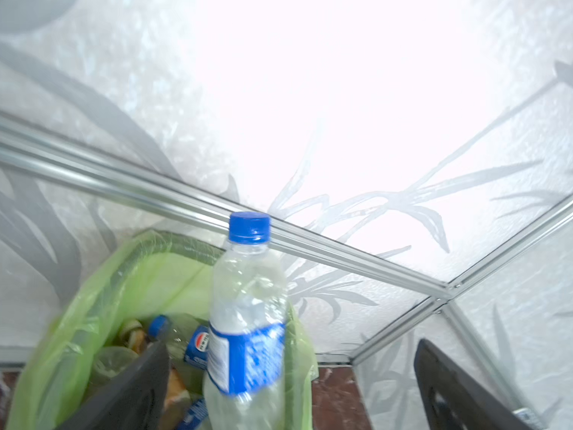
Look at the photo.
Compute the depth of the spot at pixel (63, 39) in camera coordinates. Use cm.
About 21.2 cm

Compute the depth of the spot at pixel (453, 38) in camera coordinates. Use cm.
About 28.4 cm

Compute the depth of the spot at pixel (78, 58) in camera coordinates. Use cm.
About 22.2 cm

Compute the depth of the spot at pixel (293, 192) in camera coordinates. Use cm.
About 37.7 cm

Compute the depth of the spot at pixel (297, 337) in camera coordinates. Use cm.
About 36.5 cm

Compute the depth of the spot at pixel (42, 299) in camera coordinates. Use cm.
About 39.1 cm

